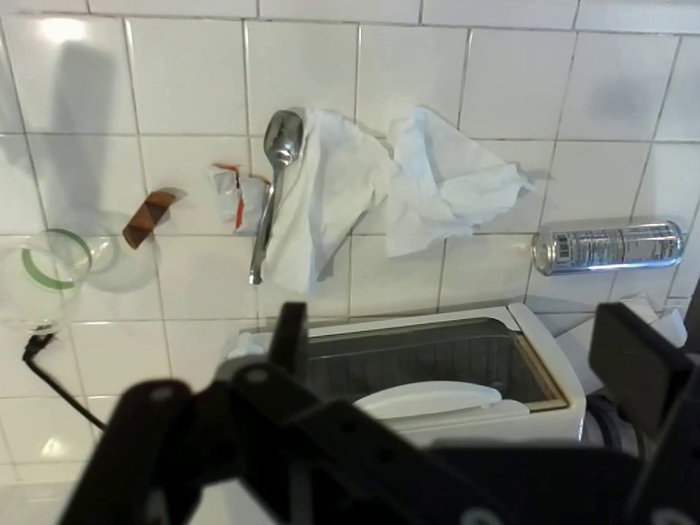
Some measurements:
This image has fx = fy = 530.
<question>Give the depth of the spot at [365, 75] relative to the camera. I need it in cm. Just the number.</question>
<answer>54.8</answer>
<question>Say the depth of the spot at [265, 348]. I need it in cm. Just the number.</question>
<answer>60.8</answer>
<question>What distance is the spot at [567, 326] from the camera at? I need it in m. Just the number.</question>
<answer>0.709</answer>
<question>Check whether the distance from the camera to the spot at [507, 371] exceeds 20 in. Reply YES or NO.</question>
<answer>YES.</answer>
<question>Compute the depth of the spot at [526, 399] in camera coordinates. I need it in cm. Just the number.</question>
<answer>53.2</answer>
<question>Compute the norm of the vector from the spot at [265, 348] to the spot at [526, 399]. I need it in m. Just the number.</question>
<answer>0.285</answer>
